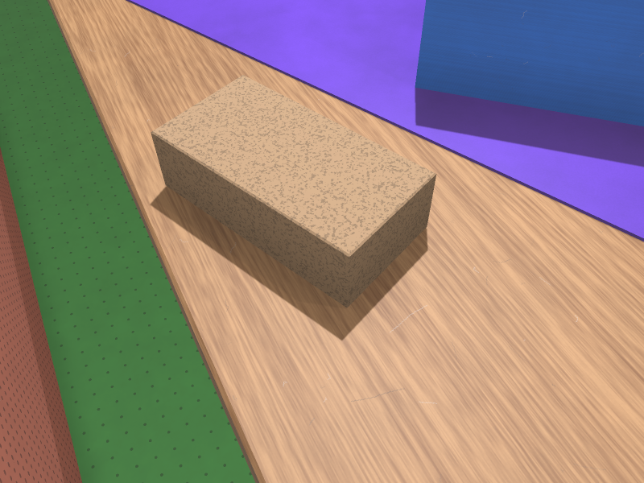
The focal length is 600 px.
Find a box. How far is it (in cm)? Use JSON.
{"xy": [296, 185], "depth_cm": 27.0}
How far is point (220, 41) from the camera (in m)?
0.416
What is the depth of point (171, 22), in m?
0.438
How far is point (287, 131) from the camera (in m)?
0.295
